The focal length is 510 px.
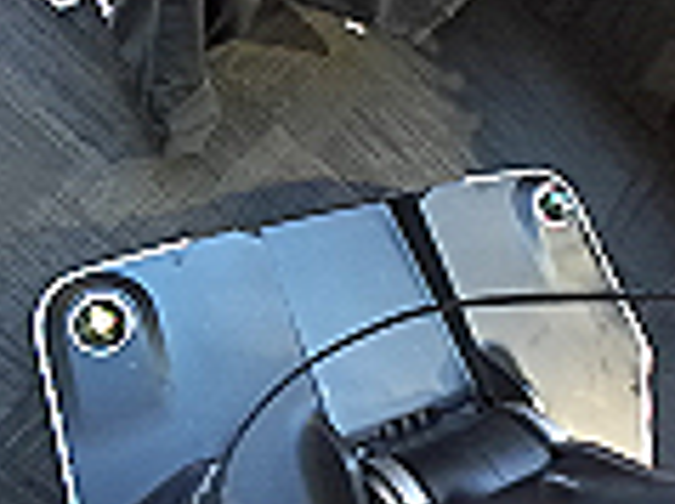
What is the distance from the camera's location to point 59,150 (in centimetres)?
67.6

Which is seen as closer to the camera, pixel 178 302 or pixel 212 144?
pixel 178 302

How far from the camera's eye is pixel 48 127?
2.211 feet

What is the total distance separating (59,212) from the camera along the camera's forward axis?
26.03 inches

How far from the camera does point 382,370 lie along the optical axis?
547 millimetres

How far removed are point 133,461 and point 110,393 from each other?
2.38 inches

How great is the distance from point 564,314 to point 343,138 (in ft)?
1.494

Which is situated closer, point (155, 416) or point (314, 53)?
point (155, 416)

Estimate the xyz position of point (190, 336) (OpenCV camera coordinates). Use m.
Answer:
(-0.136, 0.078, 0.454)

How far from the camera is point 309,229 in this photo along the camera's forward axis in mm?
596

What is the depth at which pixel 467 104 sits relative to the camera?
1.023 m

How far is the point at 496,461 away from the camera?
1.443 feet

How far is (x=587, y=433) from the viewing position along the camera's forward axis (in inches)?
23.25

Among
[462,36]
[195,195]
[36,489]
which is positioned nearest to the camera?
[36,489]

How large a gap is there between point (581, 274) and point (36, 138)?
2.413ft

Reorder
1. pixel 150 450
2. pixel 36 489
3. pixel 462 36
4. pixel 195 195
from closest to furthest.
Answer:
pixel 150 450
pixel 36 489
pixel 195 195
pixel 462 36

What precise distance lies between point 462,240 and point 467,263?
0.028 metres

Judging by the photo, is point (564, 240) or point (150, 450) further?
point (564, 240)

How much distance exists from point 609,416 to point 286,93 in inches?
25.65

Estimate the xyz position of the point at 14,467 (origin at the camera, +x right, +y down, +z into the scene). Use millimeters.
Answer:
(-404, 270, 586)

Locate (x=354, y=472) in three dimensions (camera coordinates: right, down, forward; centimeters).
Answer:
(1.5, 19.7, 44.9)

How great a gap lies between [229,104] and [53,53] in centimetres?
26.3

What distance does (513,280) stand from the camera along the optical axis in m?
0.618
